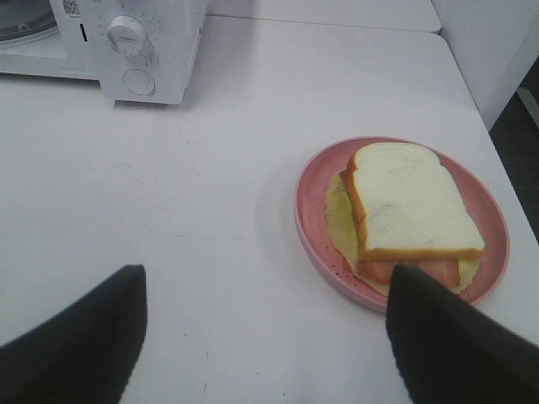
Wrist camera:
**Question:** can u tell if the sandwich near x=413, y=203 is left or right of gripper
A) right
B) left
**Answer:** A

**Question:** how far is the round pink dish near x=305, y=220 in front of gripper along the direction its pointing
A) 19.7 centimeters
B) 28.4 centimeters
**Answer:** B

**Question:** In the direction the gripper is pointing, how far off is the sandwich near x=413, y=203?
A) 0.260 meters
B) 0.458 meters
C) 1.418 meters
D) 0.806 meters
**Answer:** A

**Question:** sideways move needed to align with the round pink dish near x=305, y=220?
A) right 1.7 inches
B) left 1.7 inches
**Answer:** A

